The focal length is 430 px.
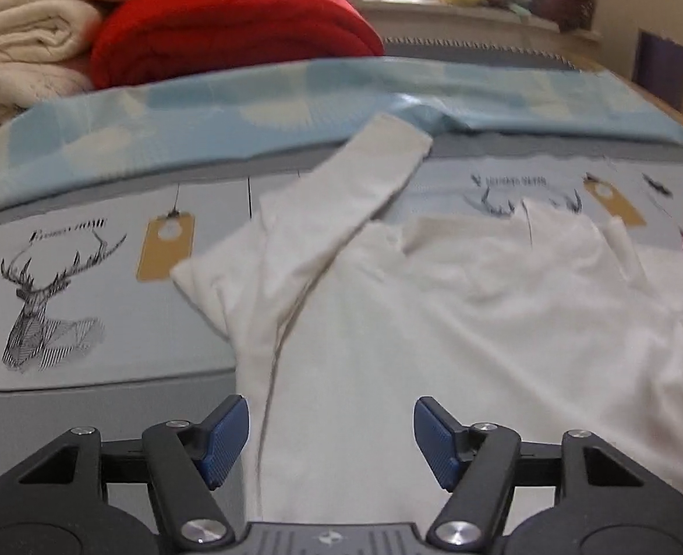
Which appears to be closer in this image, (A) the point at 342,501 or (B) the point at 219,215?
(A) the point at 342,501

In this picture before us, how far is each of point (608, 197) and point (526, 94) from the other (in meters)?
0.395

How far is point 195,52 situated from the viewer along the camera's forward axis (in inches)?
26.63

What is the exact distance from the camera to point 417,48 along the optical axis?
3.798ft

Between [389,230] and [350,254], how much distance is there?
0.061 meters

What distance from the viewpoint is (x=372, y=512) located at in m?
0.239

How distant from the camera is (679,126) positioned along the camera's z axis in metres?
0.783

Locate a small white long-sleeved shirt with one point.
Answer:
(463,331)

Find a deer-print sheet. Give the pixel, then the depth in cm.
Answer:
(55, 284), 40.0 cm

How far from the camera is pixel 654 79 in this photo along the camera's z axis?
1.069 metres

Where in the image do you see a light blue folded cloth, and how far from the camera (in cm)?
(230,109), 67.1 cm

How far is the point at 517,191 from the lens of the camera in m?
0.542

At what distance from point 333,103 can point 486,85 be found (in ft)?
1.140

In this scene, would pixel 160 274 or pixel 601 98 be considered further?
pixel 601 98

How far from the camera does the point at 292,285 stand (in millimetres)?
390

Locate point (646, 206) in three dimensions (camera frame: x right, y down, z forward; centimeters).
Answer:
(46.1, -11.5, 53.6)

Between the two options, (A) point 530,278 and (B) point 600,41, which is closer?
(A) point 530,278

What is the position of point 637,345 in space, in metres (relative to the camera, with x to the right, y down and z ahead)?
(0.277, 0.059, 0.335)

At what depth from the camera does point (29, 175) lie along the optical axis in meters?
0.561

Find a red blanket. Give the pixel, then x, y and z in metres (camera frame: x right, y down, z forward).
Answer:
(230, 34), at (-0.194, -0.434, 0.668)

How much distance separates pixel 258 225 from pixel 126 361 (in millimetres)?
212
